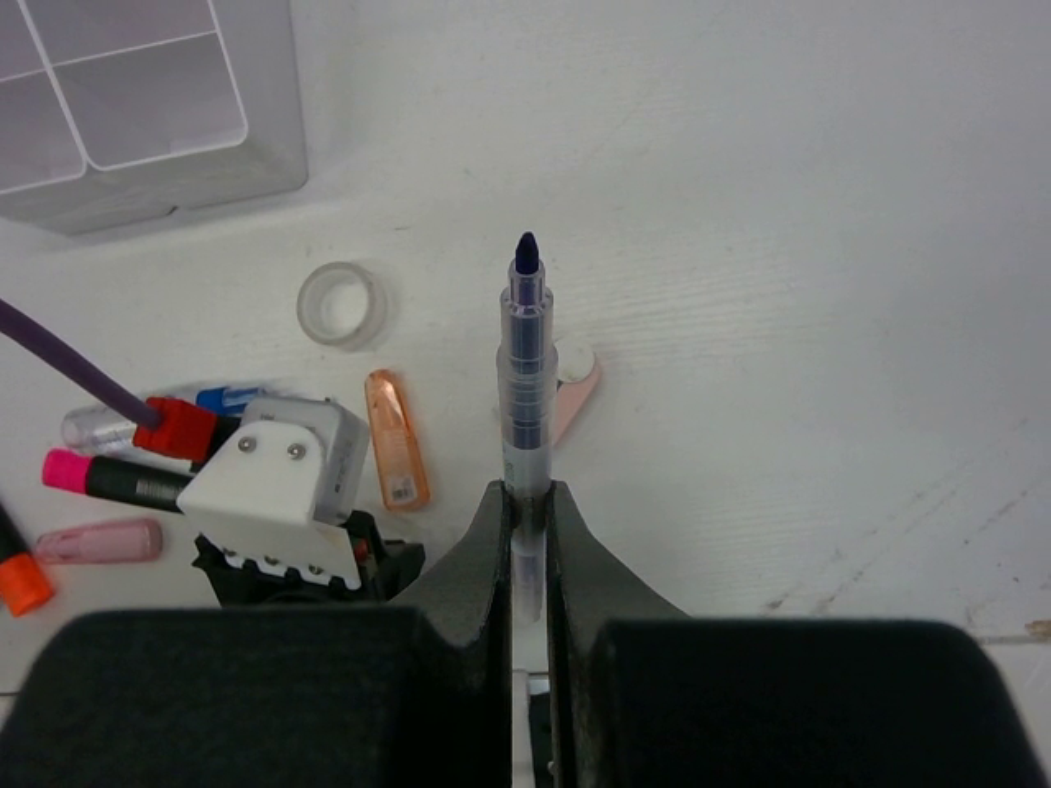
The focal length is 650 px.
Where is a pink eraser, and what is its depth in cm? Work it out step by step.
Position in the image: (99, 544)
Edge pixels: (98, 524), (100, 563)
Apparent size = √((100 - 98)² + (563 - 524)²) = 39 px
Real size ≈ 2.5 cm
Distance from the camera = focal length · real size / apparent size = 650 · 2.5 / 39 = 41.7 cm
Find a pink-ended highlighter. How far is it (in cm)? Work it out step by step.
Position in the image: (99, 476)
Edge pixels: (111, 499), (119, 459)
Apparent size = √((119 - 111)² + (499 - 459)²) = 41 px
Real size ≈ 2.6 cm
Distance from the camera = focal length · real size / apparent size = 650 · 2.6 / 41 = 41.2 cm
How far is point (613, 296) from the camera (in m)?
0.378
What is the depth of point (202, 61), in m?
0.336
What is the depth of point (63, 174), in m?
0.426
